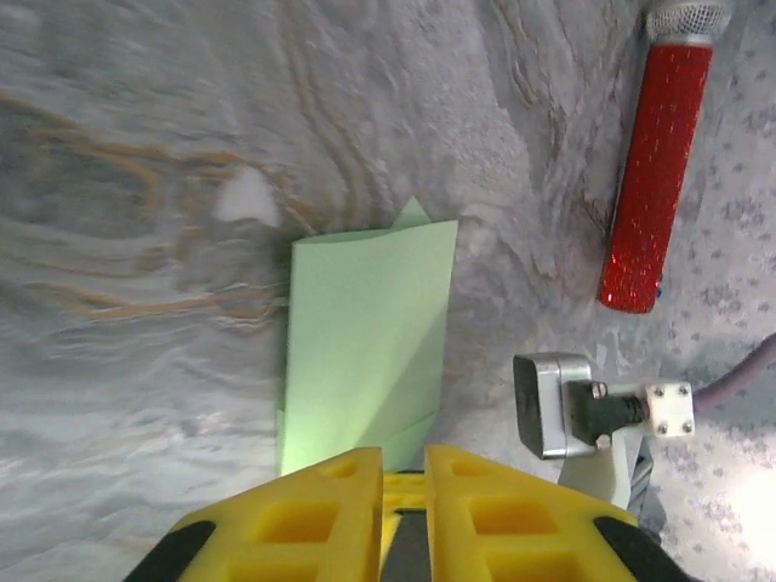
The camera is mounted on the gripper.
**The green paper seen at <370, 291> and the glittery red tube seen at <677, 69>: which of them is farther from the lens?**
glittery red tube

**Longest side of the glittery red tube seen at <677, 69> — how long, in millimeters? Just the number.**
181

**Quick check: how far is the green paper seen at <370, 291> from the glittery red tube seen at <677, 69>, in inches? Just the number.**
10.8

